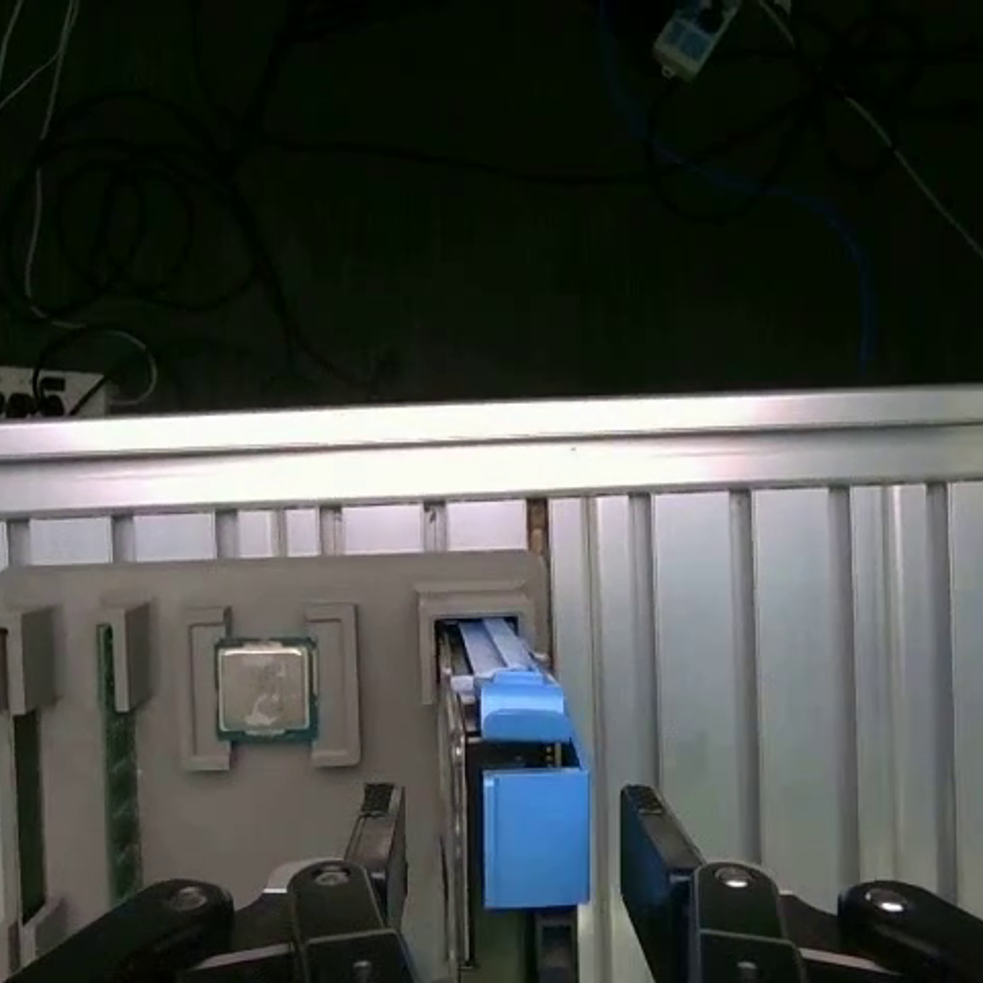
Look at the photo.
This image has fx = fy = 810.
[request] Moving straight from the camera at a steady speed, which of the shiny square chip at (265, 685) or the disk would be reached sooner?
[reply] The disk
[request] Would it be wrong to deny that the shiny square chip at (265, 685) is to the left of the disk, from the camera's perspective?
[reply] Yes
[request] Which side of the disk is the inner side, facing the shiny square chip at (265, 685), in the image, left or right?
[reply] Left
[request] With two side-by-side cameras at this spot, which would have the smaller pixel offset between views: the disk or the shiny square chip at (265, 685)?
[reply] The shiny square chip
